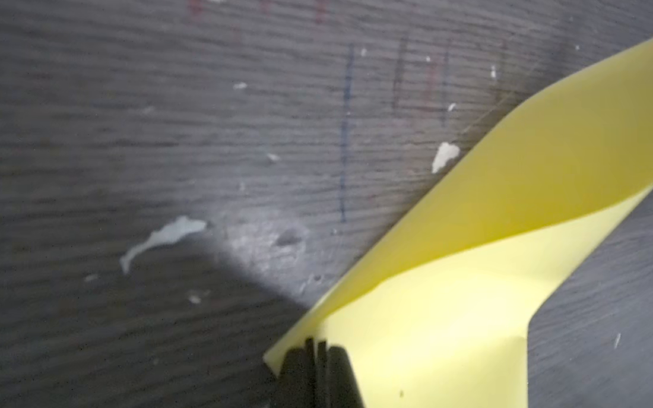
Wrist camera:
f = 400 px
lens-to-point at <200, 249> distance: 7.9 centimetres
farther from viewpoint the point at <497, 29> vs the point at <335, 97>: the point at <497, 29>
camera depth of the point at <341, 109>: 8.8 centimetres
the point at <339, 195> / the point at <200, 249> distance: 3.4 centimetres
the point at <285, 386> camera distance: 8.4 centimetres
the point at <497, 29> distance from the point at <285, 386>: 10.0 centimetres
